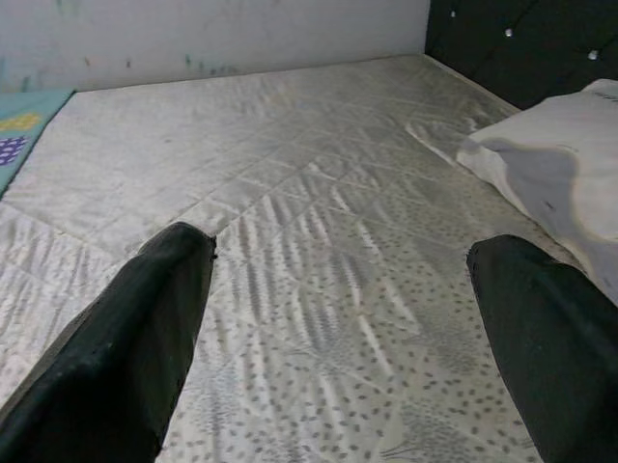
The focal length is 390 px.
Input: Measured from the camera, is the pillow at (560, 164) farther than the spot at pixel (101, 102)?
Options: No | Yes
Output: No
Input: Does the spot at pixel (394, 313) or the spot at pixel (528, 164) sit farther from the camera?
Options: the spot at pixel (528, 164) | the spot at pixel (394, 313)
Output: the spot at pixel (528, 164)
Input: Straight-line distance, the spot at pixel (556, 234) to the pillow at (560, 164)?
Options: 2.4 inches | 1.3 inches | 8.0 inches | 4.4 inches
Output: 4.4 inches
Input: Give me the depth of the spot at pixel (573, 271).
Options: 3.1 inches | 6.3 inches
Output: 3.1 inches
Input: Please compute the straight-line distance between the spot at pixel (101, 102) and the spot at pixel (573, 271).
Options: 25.7 inches | 52.2 inches | 36.6 inches
Output: 52.2 inches
Input: distance camera the spot at pixel (589, 296)
Options: 1.4 inches | 2.8 inches
Output: 2.8 inches
Input: What depth does the camera see the spot at pixel (407, 440) at?
Options: 30.0 inches | 16.4 inches
Output: 16.4 inches
